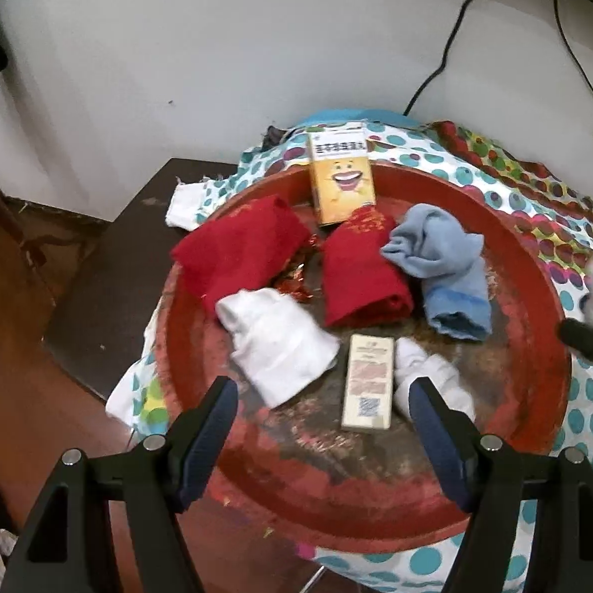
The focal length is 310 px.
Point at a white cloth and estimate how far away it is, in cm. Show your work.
Pixel: (281, 349)
Opposite edges: (242, 290), (309, 383)
Size in pixels = √((309 − 242)² + (383 − 290)²) = 115 px
Real size ≈ 7.0 cm
Depth = focal length × real size ÷ size in pixels = 310 × 7.0 ÷ 115 = 18.9 cm
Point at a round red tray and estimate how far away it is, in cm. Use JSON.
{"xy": [320, 483], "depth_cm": 17.3}
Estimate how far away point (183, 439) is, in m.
0.072
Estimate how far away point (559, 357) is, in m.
0.189
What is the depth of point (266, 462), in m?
0.180
